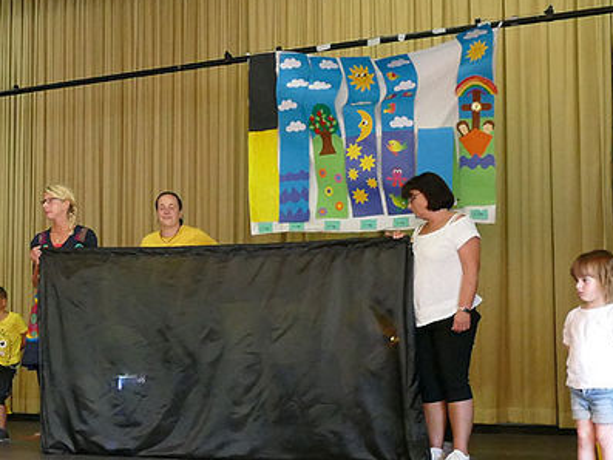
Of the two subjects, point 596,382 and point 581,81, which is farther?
point 581,81

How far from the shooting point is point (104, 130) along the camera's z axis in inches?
425

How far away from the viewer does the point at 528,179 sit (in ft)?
30.3

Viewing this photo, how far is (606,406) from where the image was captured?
4340 millimetres

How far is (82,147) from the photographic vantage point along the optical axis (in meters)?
10.9

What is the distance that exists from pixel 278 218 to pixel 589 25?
8.92 ft

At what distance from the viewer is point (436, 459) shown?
5546mm

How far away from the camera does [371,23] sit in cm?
983

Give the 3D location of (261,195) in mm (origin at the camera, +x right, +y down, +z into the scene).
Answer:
(-346, -262, 9135)

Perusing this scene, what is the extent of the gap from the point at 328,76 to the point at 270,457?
378cm

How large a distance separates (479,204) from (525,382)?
1.52m

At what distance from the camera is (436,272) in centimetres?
563

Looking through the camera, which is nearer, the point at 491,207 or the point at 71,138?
the point at 491,207

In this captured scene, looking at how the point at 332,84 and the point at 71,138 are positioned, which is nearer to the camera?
the point at 332,84

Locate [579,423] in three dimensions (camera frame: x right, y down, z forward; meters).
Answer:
(1.02, 0.72, 4.45)

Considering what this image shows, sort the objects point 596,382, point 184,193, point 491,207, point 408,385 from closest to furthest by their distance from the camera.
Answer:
point 596,382 → point 408,385 → point 491,207 → point 184,193

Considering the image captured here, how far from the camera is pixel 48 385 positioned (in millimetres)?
6395

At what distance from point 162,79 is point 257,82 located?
1726 millimetres

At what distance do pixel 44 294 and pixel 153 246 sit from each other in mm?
670

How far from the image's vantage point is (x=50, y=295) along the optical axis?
6.45 meters

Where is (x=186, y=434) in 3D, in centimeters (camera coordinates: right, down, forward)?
(-62, 105, 604)

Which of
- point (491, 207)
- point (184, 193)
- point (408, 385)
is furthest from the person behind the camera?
point (184, 193)

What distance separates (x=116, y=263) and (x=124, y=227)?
435cm
